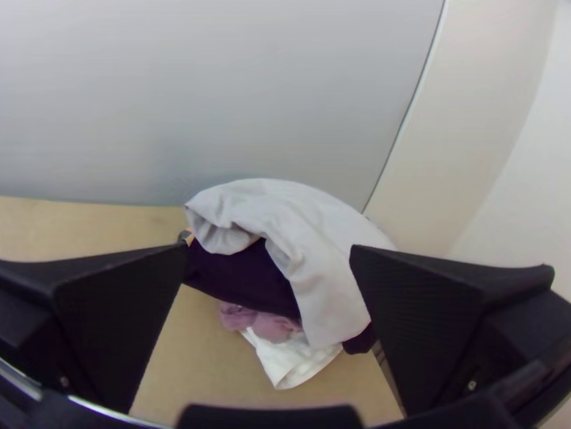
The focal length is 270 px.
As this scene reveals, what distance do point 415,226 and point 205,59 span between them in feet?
3.189

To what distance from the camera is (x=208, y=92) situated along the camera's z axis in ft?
1.467

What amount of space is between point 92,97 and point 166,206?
0.290m

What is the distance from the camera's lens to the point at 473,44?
53.8cm

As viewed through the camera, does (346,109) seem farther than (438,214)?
No

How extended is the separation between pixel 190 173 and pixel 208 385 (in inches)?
16.19

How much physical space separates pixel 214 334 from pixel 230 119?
1.257ft

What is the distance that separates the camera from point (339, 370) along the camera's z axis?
1.147 ft

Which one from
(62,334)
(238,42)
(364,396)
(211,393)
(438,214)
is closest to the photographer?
(62,334)

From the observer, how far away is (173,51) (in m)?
0.372

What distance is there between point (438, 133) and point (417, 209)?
323 millimetres

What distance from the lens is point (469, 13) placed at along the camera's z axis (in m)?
0.466

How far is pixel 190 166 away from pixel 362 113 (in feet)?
1.344

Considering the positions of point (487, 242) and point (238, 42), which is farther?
point (487, 242)

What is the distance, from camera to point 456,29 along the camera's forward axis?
1.619 ft

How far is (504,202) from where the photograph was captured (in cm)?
108.6

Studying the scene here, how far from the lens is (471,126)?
763 millimetres

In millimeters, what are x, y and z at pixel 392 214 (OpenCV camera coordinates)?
(366, 5, 889)

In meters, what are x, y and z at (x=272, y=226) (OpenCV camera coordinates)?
(-0.013, 0.012, 0.275)

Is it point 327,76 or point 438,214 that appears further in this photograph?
point 438,214

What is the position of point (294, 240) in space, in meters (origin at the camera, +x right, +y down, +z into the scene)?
(0.009, 0.026, 0.272)

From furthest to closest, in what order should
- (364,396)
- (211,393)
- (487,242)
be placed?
(487,242) → (364,396) → (211,393)

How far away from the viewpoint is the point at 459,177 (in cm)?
93.8
